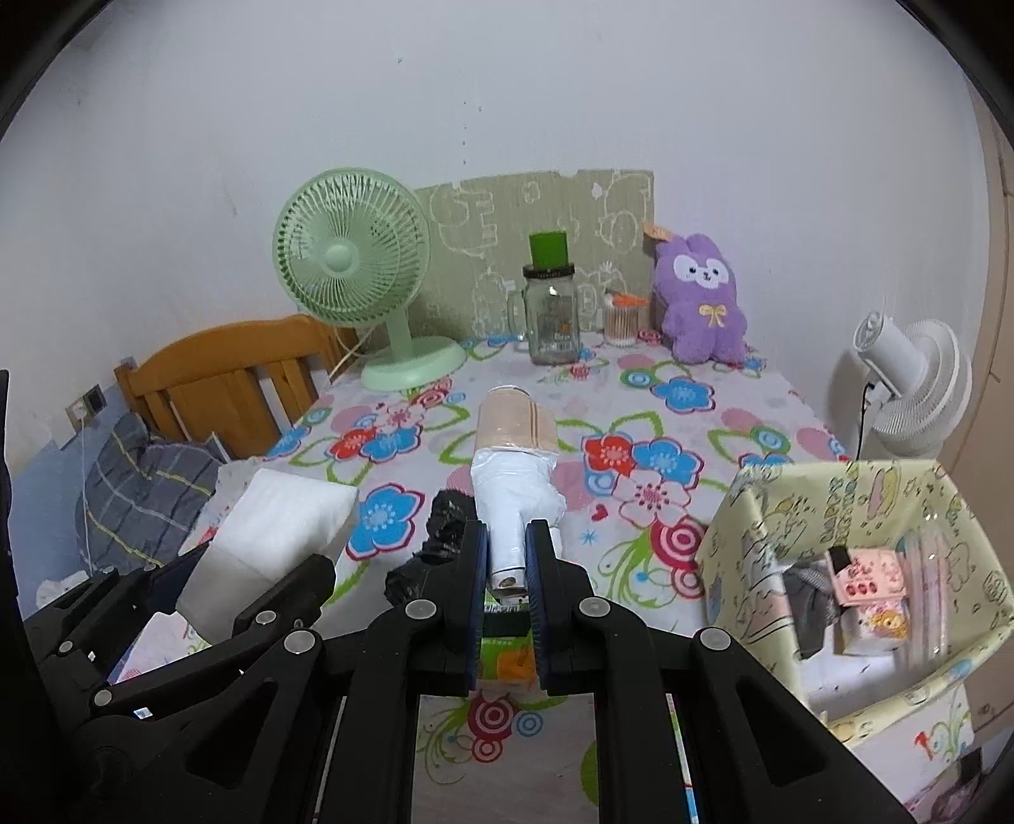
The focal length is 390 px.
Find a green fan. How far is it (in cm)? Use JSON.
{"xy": [353, 232], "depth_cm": 38.8}
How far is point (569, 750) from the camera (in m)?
0.160
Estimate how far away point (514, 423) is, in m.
0.158
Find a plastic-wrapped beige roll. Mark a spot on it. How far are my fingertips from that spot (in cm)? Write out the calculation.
Where the fingertips would meet: pixel (507, 542), depth ~ 12.9 cm
Plastic-wrapped beige roll: pixel (515, 436), depth ~ 15.4 cm
Ahead = object depth - fingertip depth = 15.4 - 12.9 = 2.5 cm
Right of the fingertips ~ 0.3 cm
Down from the fingertips ~ -3.6 cm
Distance = sqrt(ahead**2 + right**2 + down**2) = sqrt(2.5**2 + 0.3**2 + (-3.6)**2) = 4.4 cm
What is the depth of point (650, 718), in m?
0.047
